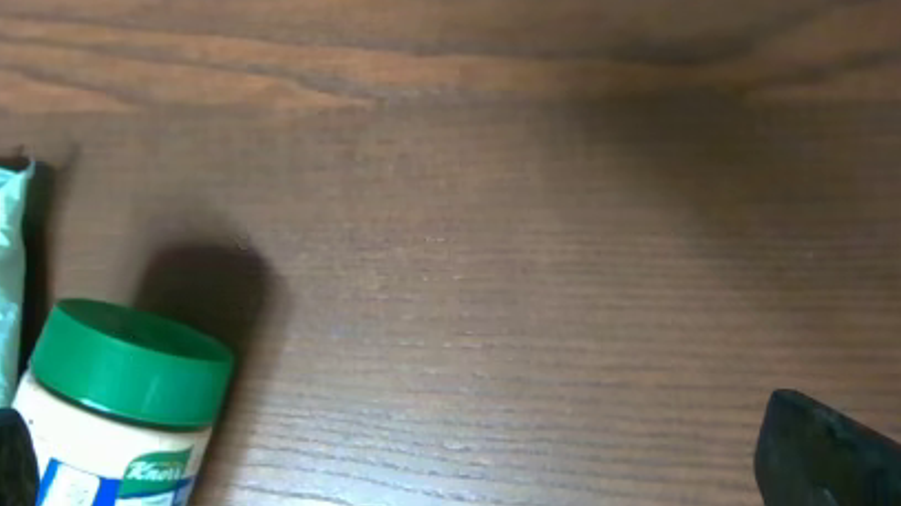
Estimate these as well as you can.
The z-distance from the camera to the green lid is 22.5 cm.
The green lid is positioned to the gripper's left.
